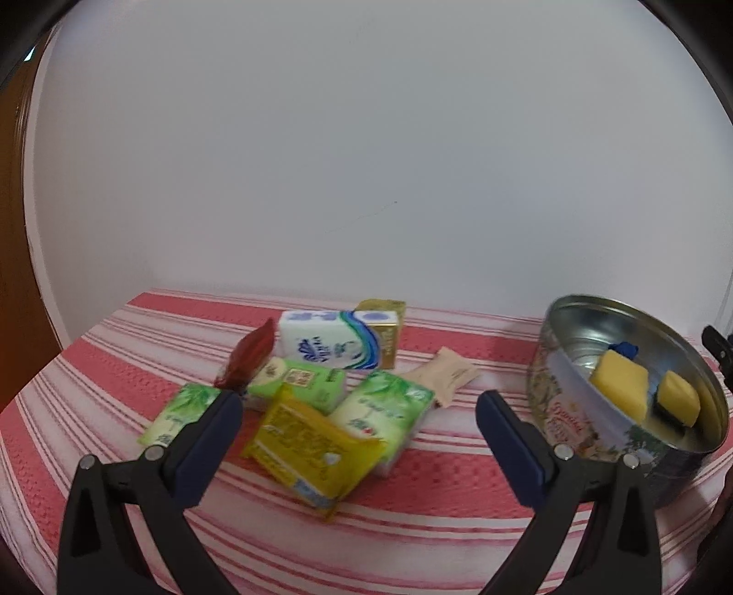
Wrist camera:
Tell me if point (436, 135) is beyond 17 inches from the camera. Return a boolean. False
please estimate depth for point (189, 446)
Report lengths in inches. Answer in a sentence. That's 2.5 inches.
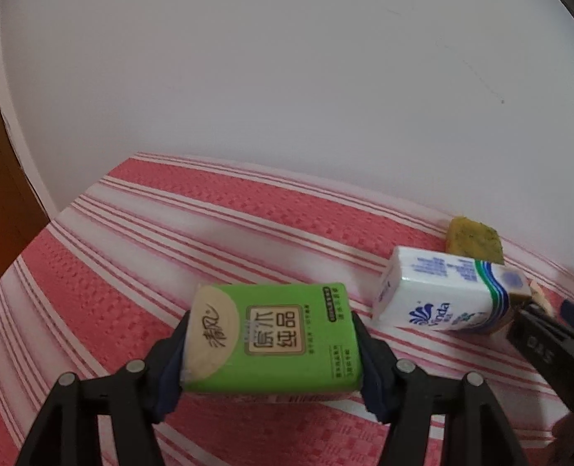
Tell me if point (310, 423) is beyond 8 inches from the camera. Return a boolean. False
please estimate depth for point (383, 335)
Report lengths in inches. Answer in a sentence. That's 5.2 inches.
